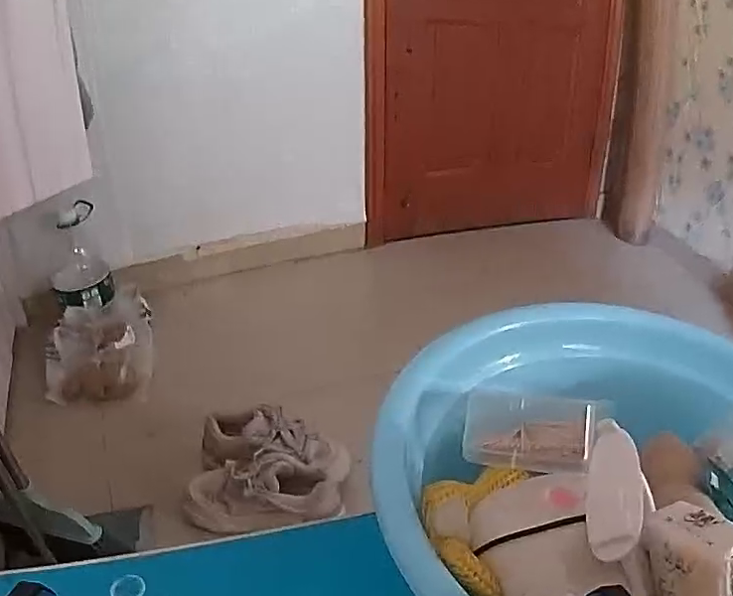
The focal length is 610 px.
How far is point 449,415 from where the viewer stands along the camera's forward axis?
286mm

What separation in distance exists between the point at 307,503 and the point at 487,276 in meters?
0.96

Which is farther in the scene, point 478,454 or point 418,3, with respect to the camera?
point 418,3

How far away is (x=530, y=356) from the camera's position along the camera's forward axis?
32.6cm

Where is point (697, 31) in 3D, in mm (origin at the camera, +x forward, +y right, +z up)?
(1560, 1017, 867)

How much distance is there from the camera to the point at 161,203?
151.2 centimetres

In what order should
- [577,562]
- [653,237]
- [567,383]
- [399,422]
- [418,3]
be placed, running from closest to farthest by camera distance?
[577,562] < [399,422] < [567,383] < [418,3] < [653,237]

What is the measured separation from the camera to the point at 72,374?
122.0 centimetres

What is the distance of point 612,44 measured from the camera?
1.77 meters

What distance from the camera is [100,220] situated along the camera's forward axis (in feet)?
4.78

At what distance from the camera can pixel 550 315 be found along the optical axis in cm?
33.1

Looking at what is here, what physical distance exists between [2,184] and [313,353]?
0.78 meters

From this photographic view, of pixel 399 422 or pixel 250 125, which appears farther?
pixel 250 125

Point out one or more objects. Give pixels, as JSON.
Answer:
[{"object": "water jug", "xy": [86, 293]}]

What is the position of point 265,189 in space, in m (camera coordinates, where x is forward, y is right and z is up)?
(1.617, -0.265, 0.298)

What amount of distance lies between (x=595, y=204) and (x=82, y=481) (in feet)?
6.10

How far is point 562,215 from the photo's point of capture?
205.5 centimetres

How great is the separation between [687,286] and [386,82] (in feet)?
3.52
